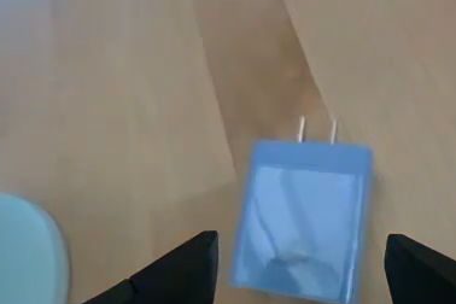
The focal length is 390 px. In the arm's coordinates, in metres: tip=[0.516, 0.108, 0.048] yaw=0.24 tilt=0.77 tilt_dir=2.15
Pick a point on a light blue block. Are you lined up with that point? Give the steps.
Light blue block: pixel (307, 191)
Where the gripper would land, going straight down: (315, 262)
Error right in the picture ≈ -0.002 m
Error up in the picture ≈ 0.024 m
Picture right, in the arm's axes = (cos(yaw), sin(yaw)) = (cos(0.24), sin(0.24)) = (0.971, 0.238)
Picture up, in the arm's axes = (-sin(yaw), cos(yaw)) = (-0.238, 0.971)
Move = error right × picture right + error up × picture up = -0.002 × (0.971, 0.238) + 0.024 × (-0.238, 0.971) = (-0.008, 0.023) m
Goal = tip + move = (0.516, 0.108) + (-0.008, 0.023) = (0.508, 0.131) m
Length of the move = √((-0.008)² + 0.023²) = 0.024 m
Lined up (within 0.02 m)? 0.024 ≥ 0.02, so no
